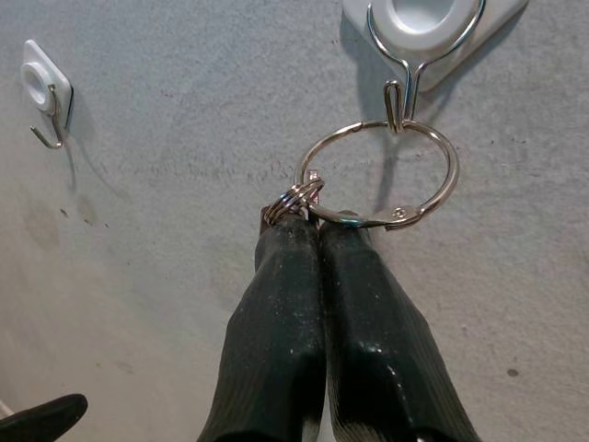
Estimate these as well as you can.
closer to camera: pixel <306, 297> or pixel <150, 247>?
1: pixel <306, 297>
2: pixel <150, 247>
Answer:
1
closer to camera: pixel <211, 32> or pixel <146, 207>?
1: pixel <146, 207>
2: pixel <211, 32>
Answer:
2
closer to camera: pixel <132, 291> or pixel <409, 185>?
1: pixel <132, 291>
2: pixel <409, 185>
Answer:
2
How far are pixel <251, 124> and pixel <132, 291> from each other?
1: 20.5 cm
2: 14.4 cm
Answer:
1
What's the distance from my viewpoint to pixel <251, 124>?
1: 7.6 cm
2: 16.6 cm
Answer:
2
